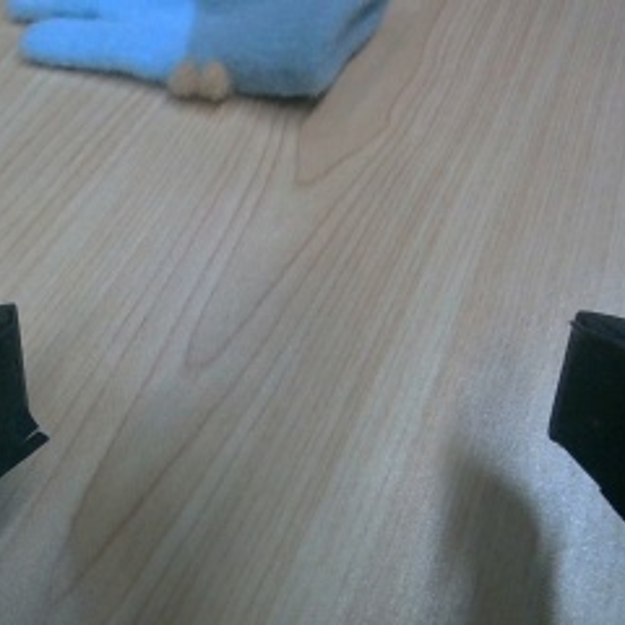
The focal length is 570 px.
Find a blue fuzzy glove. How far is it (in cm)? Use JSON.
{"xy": [212, 45], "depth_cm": 16.3}
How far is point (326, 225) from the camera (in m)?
0.141
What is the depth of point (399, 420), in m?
0.112
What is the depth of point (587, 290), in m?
0.126
